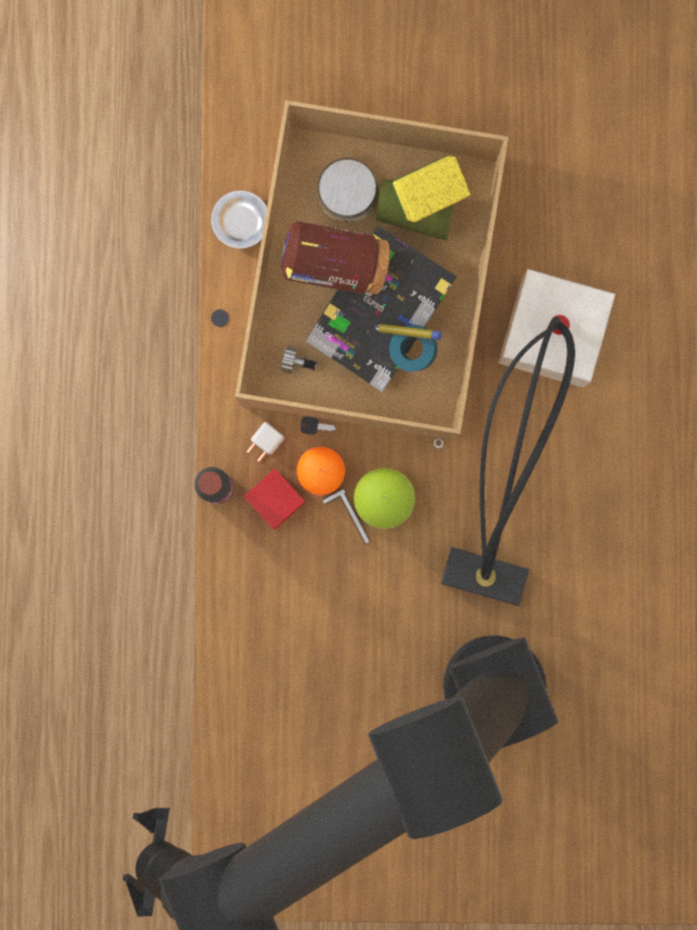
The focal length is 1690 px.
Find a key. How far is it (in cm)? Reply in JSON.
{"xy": [313, 426], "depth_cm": 232.9}
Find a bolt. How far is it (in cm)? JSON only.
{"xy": [296, 361], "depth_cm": 230.8}
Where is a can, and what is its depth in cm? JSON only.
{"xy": [347, 190], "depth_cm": 231.4}
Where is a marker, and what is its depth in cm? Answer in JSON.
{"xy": [408, 331], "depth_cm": 223.9}
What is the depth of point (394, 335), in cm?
226.3
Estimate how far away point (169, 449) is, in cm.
293.7
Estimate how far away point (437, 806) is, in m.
1.700
